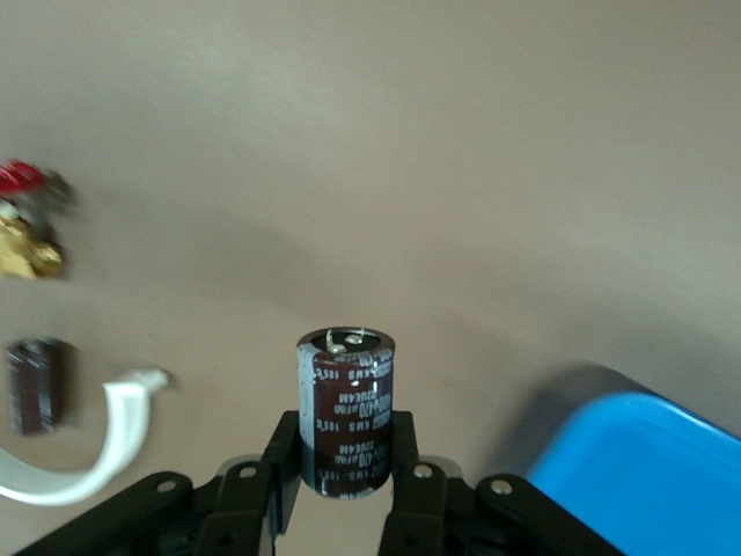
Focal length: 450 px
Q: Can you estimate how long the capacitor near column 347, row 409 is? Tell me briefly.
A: About 52 millimeters, I think.
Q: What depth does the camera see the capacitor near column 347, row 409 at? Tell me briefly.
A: I'd estimate 129 millimeters.
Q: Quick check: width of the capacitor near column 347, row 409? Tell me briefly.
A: Around 28 millimeters across.
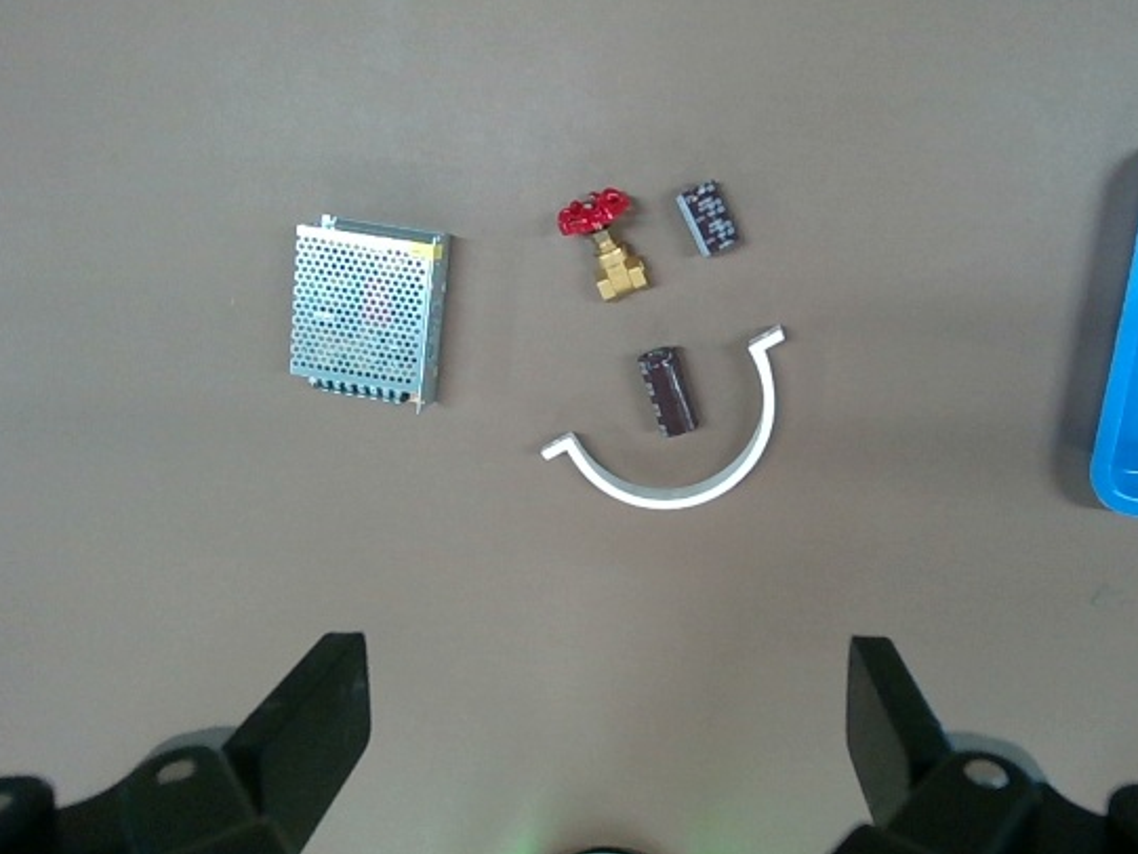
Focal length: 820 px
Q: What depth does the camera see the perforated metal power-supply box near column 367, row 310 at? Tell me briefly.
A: I'd estimate 583 millimeters.
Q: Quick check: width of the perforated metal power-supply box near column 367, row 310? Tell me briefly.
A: Around 107 millimeters across.
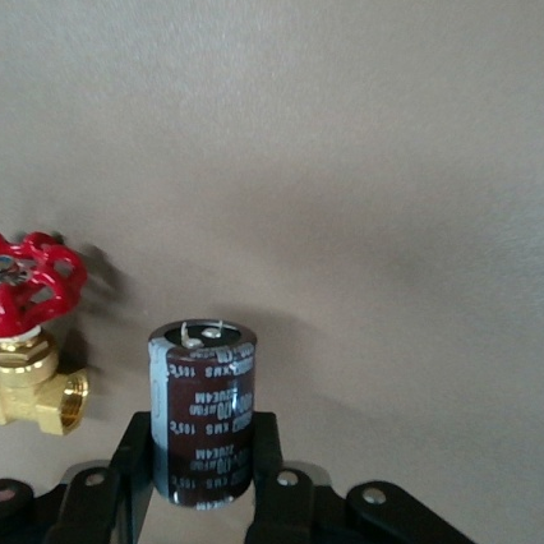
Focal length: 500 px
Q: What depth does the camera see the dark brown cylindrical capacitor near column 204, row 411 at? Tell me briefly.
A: I'd estimate 132 millimeters.
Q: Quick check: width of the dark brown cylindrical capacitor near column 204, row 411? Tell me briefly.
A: Around 29 millimeters across.
